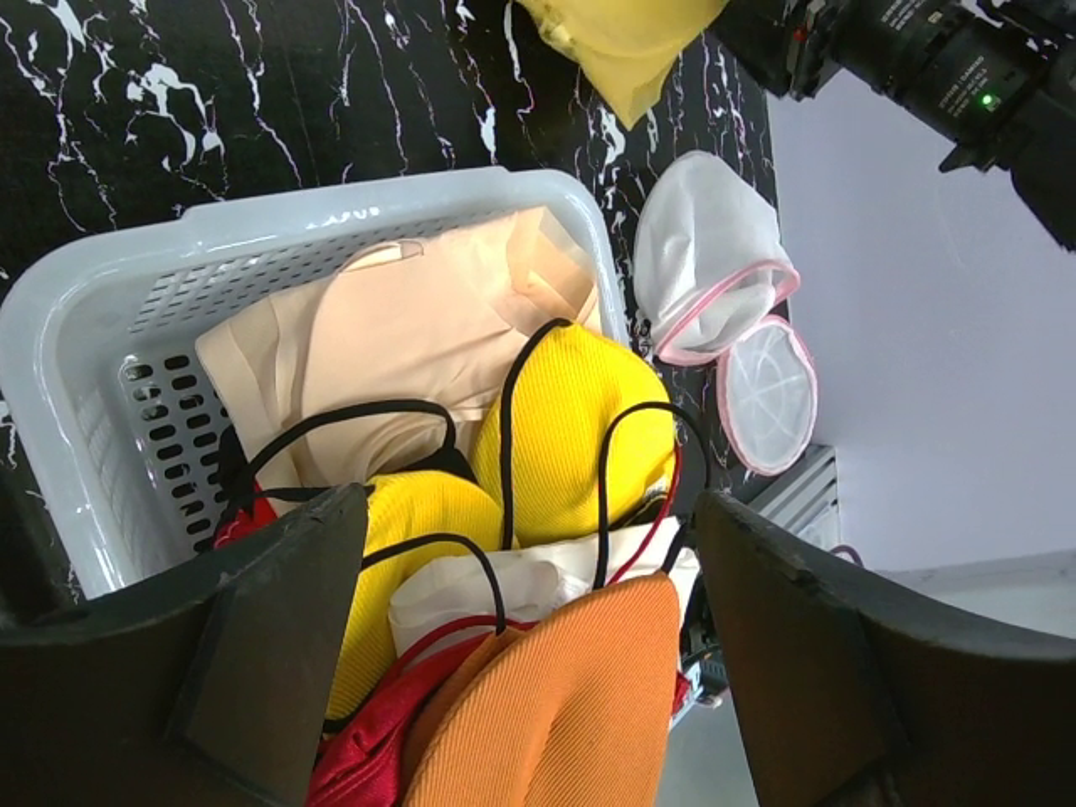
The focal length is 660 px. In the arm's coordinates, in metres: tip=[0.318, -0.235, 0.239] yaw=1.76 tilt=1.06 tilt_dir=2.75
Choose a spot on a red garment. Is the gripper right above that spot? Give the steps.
Red garment: pixel (357, 774)
Where the gripper would land: (269, 444)
Gap right in the picture ~ -0.003 m
Gap up in the picture ~ -0.098 m
Picture right, in the arm's axes = (cos(yaw), sin(yaw)) = (cos(1.76), sin(1.76)) = (-0.188, 0.982)
Picture up, in the arm's axes = (-sin(yaw), cos(yaw)) = (-0.982, -0.188)
Move = gap right * picture right + gap up * picture up = -0.003 * (-0.188, 0.982) + (-0.098) * (-0.982, -0.188) = (0.097, 0.015) m
Goal = tip + move = (0.318, -0.235) + (0.097, 0.015) = (0.415, -0.220) m
Distance to move = sqrt(0.097**2 + 0.015**2) = 0.098 m
Lined up (within 0.02 m)? 0.098 >= 0.02, so no
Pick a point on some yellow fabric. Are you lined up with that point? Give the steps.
Yellow fabric: pixel (626, 42)
Where the gripper would land: (269, 444)
Gap right in the picture ~ 0.220 m
Gap up in the picture ~ 0.233 m
Picture right, in the arm's axes = (cos(yaw), sin(yaw)) = (cos(1.76), sin(1.76)) = (-0.188, 0.982)
Picture up, in the arm's axes = (-sin(yaw), cos(yaw)) = (-0.982, -0.188)
Move = gap right * picture right + gap up * picture up = 0.220 * (-0.188, 0.982) + 0.233 * (-0.982, -0.188) = (-0.270, 0.172) m
Goal = tip + move = (0.318, -0.235) + (-0.270, 0.172) = (0.048, -0.063) m
Distance to move = sqrt((-0.270)**2 + 0.172**2) = 0.320 m
Lined up (within 0.02 m)? 0.320 >= 0.02, so no
